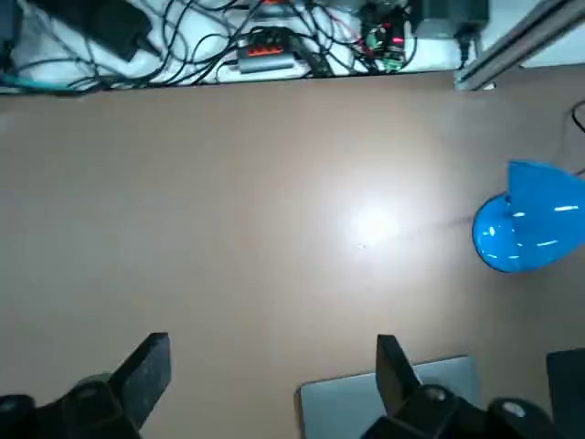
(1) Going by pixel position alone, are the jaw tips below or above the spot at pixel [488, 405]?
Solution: above
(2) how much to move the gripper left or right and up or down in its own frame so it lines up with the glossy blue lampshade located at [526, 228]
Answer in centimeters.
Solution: right: 23.3cm, then up: 2.3cm
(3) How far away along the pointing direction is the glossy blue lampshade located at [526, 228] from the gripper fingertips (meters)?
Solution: 0.197m
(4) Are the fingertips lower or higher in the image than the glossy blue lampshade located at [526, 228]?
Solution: lower
